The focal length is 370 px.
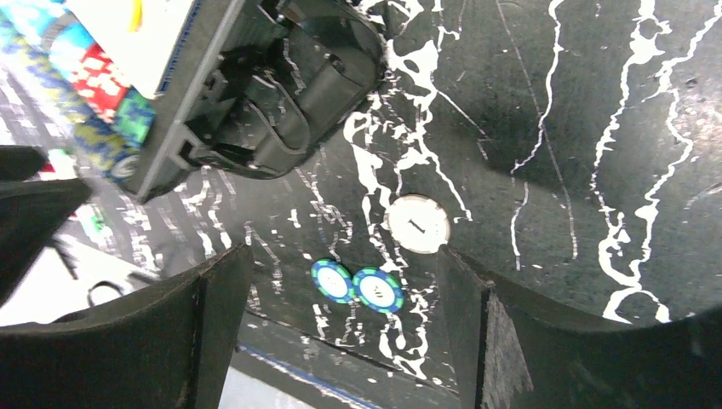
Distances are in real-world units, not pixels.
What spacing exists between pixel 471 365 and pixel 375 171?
141 mm

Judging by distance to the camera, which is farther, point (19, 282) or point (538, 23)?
point (19, 282)

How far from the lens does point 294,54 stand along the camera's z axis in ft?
0.699

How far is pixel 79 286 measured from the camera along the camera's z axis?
0.661m

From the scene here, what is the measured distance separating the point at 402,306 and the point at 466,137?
0.137 metres

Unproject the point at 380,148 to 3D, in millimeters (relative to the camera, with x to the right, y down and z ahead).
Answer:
(11, -35, 215)

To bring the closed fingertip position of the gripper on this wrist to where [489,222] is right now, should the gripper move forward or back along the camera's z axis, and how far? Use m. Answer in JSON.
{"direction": "forward", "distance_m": 0.054}

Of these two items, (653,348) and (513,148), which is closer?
(653,348)

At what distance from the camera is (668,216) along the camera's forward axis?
0.520 ft

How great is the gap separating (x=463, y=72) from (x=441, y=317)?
0.162 metres

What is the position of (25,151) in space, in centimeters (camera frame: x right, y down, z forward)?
(-19.5, -3.3, 21.2)

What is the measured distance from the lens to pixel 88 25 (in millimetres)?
201

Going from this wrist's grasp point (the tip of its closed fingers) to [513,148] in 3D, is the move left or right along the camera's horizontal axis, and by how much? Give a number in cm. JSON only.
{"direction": "right", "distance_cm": 8.1}

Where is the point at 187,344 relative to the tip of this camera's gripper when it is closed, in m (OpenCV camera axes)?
(-0.037, 0.017, -0.055)

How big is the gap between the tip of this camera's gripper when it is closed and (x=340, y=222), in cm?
11.2

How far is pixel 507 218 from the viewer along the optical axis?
0.643 ft

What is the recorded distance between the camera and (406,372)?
1.001 feet

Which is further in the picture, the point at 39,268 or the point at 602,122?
the point at 39,268

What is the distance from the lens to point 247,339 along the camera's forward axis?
16.96 inches

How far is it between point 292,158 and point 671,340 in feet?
0.695

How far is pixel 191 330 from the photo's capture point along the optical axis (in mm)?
97

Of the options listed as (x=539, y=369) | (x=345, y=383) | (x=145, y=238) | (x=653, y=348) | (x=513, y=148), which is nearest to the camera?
(x=653, y=348)

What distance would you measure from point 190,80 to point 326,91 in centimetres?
7.1

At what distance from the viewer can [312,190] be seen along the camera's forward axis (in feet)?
0.849

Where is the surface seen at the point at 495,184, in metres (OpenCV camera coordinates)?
(0.069, -0.012, 0.191)

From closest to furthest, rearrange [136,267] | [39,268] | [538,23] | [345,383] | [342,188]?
[538,23], [342,188], [345,383], [136,267], [39,268]

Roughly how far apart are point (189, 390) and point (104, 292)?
0.655 meters
